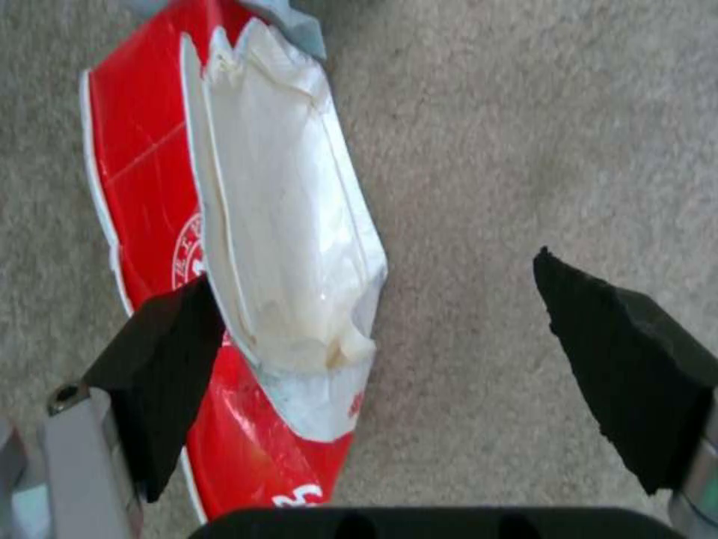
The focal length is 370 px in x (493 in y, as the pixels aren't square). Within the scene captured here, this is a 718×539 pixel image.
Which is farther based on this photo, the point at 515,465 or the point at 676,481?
the point at 515,465

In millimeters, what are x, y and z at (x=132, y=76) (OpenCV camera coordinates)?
(-83, -54, 133)

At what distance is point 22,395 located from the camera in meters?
0.186

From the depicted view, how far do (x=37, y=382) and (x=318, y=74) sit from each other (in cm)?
18.4

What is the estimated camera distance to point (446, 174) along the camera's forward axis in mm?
146

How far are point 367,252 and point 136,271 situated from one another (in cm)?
9.2

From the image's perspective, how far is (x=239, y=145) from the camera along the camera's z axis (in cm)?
10.6

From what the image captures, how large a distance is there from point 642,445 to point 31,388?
0.832ft

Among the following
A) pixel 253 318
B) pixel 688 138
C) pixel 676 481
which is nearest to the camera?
pixel 676 481

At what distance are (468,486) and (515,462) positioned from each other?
0.067 feet

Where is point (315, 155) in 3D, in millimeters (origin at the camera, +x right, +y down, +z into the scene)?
(-16, -33, 140)

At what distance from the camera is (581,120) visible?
13.6cm

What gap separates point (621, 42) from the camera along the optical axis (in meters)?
0.132

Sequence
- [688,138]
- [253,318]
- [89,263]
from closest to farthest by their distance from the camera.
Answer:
[253,318], [688,138], [89,263]

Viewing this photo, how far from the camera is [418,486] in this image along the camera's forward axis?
0.154m

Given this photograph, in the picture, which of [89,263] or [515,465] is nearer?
[515,465]

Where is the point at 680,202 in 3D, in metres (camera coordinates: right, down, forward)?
(0.117, -0.018, 0.131)

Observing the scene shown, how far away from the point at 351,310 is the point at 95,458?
0.083 m

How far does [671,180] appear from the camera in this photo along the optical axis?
0.132 meters

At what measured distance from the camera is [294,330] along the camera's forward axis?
4.58 inches

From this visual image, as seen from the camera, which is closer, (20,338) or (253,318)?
(253,318)

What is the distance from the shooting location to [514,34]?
5.45 inches
